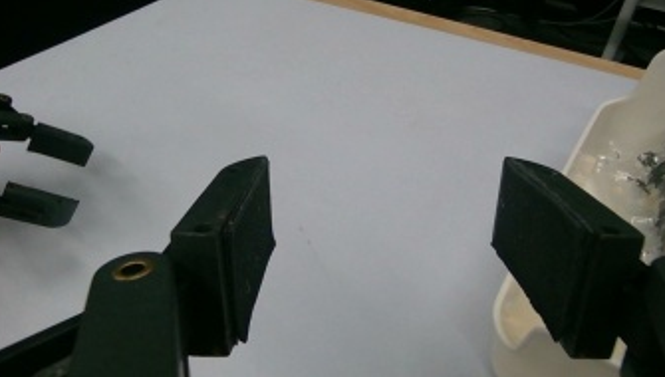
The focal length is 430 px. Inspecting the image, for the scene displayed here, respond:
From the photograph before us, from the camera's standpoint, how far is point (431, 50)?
0.461 metres

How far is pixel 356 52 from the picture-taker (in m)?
0.471

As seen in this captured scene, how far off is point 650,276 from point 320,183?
0.912 ft

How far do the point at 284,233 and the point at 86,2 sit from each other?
1.000 meters

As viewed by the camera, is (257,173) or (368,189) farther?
(368,189)

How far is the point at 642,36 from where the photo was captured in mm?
1620

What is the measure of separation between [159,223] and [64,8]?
904 millimetres

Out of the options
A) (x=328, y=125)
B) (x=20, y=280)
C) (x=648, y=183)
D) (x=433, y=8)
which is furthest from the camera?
(x=433, y=8)

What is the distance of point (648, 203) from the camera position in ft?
0.881

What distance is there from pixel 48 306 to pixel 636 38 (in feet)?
6.615

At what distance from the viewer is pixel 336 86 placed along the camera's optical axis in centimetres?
42.8

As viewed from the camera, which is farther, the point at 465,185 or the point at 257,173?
the point at 465,185

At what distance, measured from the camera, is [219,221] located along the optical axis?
0.242ft

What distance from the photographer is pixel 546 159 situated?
0.334 metres

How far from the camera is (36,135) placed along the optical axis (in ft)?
1.059

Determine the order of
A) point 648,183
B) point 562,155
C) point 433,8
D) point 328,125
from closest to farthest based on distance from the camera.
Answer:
point 648,183 → point 562,155 → point 328,125 → point 433,8

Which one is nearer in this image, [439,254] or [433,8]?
[439,254]

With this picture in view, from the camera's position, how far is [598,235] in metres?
0.069

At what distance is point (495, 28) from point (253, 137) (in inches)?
65.66

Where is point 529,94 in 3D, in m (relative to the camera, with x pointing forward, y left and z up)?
(0.393, -0.184, 0.088)

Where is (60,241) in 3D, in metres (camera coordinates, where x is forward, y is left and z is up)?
(0.322, 0.199, -0.038)

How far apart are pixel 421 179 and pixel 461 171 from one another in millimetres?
32

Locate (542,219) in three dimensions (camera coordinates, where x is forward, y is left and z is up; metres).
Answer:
(0.083, -0.041, -0.006)
